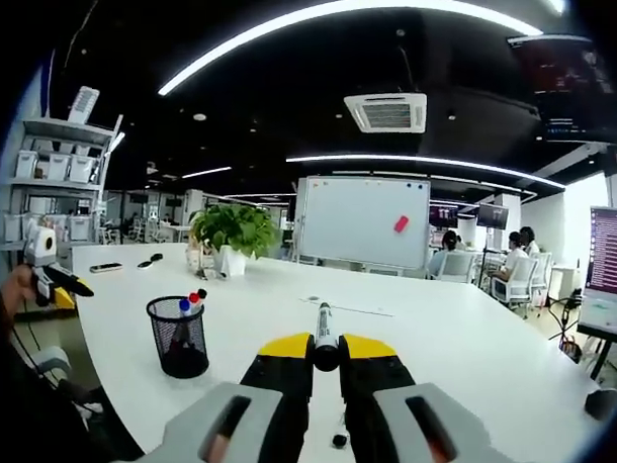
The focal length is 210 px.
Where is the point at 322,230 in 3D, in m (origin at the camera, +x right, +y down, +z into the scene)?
(0.099, -0.004, 1.543)

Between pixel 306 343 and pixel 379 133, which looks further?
pixel 379 133

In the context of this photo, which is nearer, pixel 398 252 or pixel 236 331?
pixel 236 331

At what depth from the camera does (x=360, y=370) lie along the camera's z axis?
6.9 centimetres

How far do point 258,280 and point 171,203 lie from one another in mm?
5709

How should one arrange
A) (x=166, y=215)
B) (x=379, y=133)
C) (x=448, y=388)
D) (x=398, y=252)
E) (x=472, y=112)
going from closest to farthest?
(x=448, y=388), (x=398, y=252), (x=472, y=112), (x=379, y=133), (x=166, y=215)

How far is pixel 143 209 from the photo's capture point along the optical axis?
462.3cm

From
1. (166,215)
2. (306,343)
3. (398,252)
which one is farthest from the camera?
(166,215)

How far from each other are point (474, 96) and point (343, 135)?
7.682ft

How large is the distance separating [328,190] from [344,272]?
0.670 m

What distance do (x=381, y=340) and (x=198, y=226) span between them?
2.617 feet

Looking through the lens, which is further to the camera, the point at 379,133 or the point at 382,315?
the point at 379,133

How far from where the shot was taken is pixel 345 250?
146.9 cm

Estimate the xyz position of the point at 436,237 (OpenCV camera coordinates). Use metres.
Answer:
(2.139, 0.079, 3.119)

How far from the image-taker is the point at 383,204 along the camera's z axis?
1358 millimetres

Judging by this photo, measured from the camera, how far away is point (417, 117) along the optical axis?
2.145m

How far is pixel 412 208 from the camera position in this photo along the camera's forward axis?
50.17 inches

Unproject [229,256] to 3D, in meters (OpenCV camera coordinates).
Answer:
(-0.317, 0.097, 0.806)

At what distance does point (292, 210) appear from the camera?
5182 mm

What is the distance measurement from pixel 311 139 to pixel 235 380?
3951mm

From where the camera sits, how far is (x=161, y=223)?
190.38 inches

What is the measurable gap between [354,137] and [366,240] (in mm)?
2740

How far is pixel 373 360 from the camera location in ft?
0.246
